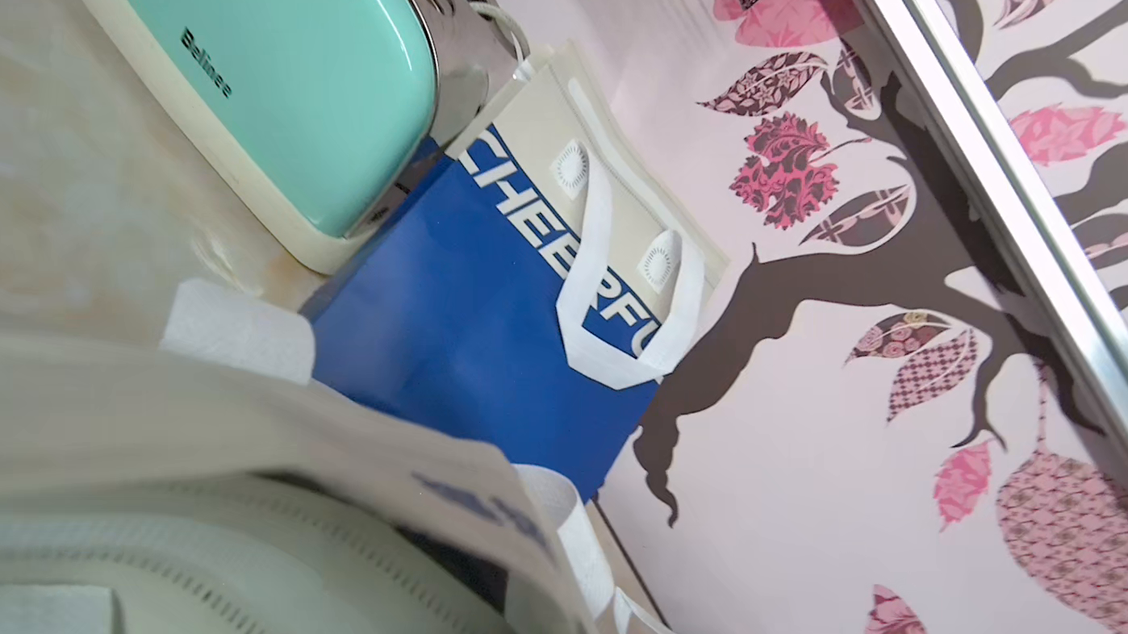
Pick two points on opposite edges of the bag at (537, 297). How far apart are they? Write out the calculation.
Real span ≈ 19.0 cm
Edge pixels: (417, 189), (650, 399)
Span in pixels = √((650 − 417)² + (399 − 189)²) = 314 px
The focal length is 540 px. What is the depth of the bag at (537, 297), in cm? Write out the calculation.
Depth = focal length × real span ÷ span in pixels = 540 × 19.0 ÷ 314 = 32.7 cm
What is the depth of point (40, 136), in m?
0.32
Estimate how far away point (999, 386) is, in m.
0.43
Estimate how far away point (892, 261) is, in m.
0.44
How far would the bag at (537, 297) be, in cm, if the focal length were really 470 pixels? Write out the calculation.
Depth = focal length × real span ÷ span in pixels = 470 × 19.0 ÷ 314 = 28.4 cm
